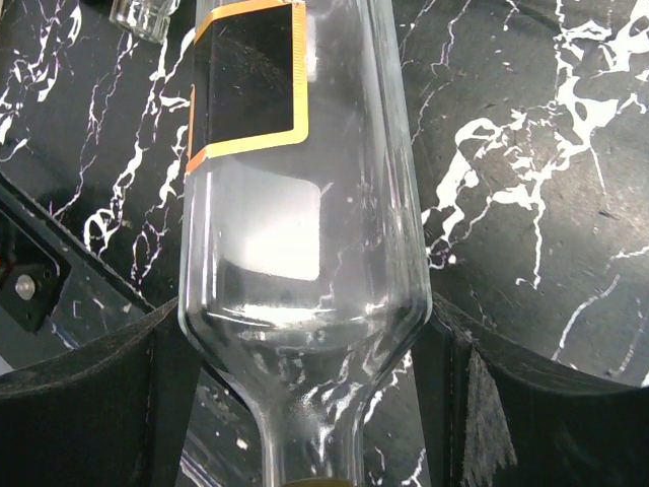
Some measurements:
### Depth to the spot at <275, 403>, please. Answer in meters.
Estimated at 0.110 m.

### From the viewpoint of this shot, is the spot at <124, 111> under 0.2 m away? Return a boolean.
False

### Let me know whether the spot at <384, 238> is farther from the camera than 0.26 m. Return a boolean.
False

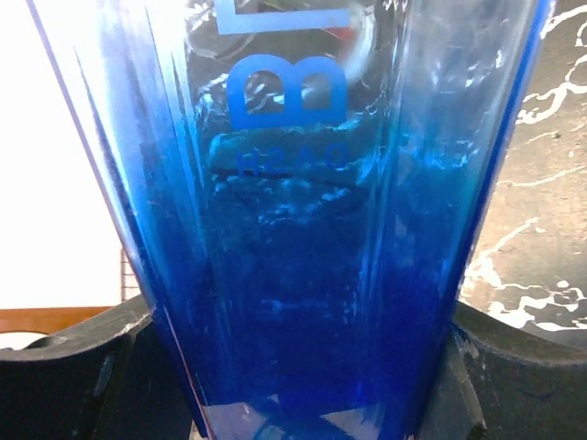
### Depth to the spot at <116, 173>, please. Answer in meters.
Estimated at 0.064 m.

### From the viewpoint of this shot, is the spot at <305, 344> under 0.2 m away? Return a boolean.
True

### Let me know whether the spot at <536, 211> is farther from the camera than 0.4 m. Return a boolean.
False

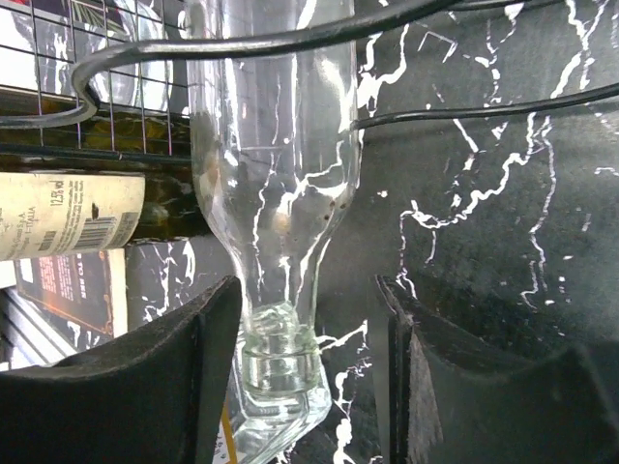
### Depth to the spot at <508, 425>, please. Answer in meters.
Estimated at 0.045 m.

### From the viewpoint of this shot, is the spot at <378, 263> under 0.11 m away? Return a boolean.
False

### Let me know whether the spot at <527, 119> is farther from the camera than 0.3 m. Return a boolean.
False

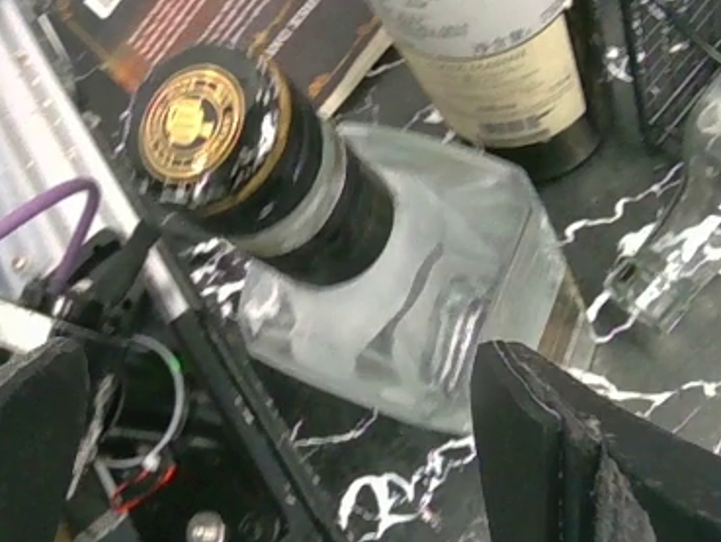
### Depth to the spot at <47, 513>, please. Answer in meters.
Estimated at 0.127 m.

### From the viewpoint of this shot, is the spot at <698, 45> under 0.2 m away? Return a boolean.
False

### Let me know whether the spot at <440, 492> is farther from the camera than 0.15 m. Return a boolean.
True

